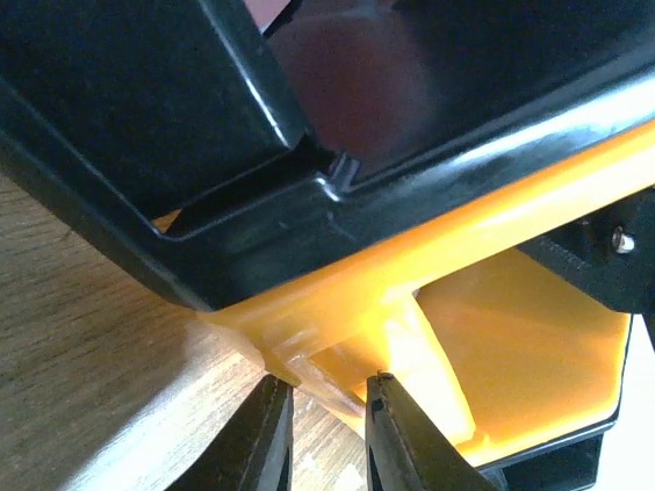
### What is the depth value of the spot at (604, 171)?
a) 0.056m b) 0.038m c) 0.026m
a

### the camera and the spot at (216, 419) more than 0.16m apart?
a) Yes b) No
b

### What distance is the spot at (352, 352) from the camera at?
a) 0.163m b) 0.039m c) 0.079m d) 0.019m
c

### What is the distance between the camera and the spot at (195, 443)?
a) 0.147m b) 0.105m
b

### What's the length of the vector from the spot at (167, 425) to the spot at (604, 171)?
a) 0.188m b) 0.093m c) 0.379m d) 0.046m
b

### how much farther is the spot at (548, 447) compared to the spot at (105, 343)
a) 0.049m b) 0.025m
a

